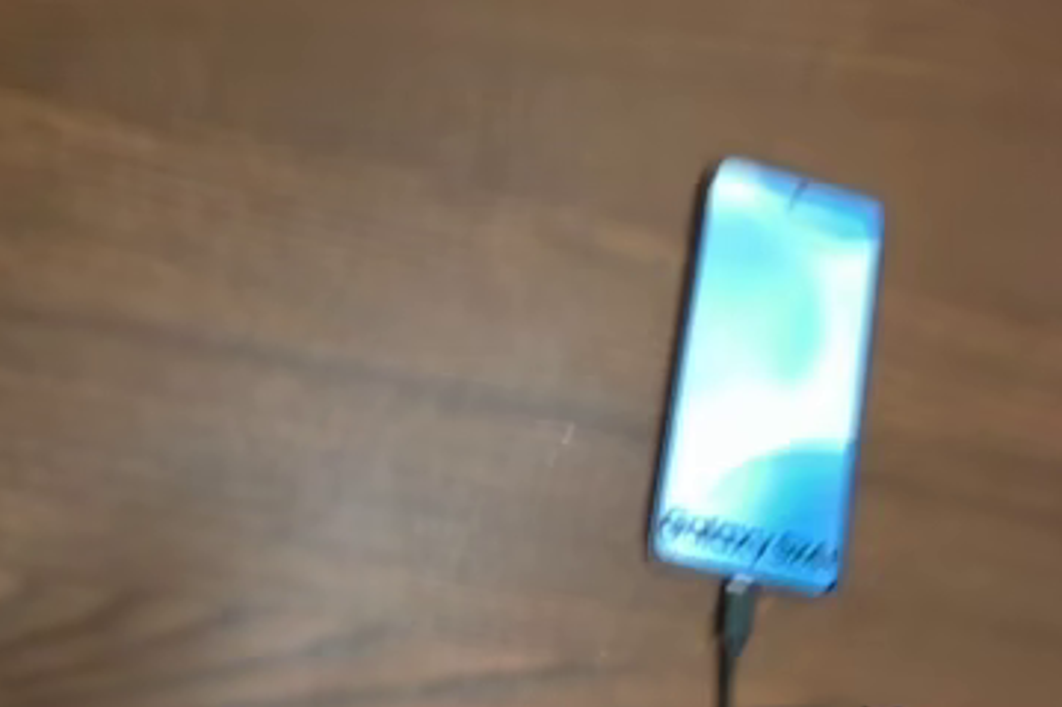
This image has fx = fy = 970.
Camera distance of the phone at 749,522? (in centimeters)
35.0 centimeters.
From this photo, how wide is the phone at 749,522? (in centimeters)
7.4 centimeters.
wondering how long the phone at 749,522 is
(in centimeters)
15.7 centimeters.
